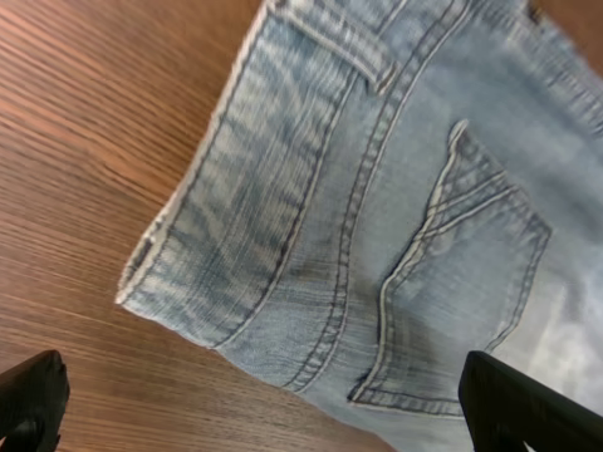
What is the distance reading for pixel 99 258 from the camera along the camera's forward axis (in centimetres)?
15.9

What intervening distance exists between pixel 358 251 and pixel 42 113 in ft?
0.42

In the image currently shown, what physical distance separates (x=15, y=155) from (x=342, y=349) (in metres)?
0.14

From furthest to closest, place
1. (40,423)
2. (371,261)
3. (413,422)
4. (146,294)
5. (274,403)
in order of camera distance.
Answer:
(274,403) > (413,422) > (371,261) > (146,294) > (40,423)

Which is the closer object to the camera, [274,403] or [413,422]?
[413,422]

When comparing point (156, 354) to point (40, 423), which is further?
point (156, 354)

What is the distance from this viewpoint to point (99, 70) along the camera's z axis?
140mm

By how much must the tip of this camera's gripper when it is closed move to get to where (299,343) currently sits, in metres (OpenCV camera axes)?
(0.008, 0.009, 0.054)

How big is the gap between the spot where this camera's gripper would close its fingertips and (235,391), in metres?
0.12

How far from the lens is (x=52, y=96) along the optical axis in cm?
13.7

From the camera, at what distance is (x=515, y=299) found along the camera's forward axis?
246 millimetres

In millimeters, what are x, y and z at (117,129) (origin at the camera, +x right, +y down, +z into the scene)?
(-70, -36, 148)

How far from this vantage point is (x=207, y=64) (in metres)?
0.15

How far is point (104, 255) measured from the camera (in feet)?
0.52

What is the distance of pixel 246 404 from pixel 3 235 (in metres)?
0.14

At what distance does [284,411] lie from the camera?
0.723ft

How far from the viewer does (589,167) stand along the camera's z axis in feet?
0.75

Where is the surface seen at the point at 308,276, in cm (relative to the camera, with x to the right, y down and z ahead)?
(0.2, 1.8, 14.2)

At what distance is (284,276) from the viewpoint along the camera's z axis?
136mm

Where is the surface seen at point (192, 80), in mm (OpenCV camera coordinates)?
(-42, -56, 154)

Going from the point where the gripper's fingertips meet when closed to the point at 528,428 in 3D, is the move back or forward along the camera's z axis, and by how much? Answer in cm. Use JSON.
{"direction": "back", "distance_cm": 2.0}

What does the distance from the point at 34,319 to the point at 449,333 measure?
0.20m

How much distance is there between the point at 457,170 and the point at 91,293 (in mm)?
167

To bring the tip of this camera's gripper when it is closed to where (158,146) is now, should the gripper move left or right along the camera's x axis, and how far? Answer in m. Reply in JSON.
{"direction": "left", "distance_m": 0.047}

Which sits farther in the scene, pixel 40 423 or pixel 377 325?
pixel 377 325

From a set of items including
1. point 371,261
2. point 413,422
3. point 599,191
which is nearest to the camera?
point 371,261
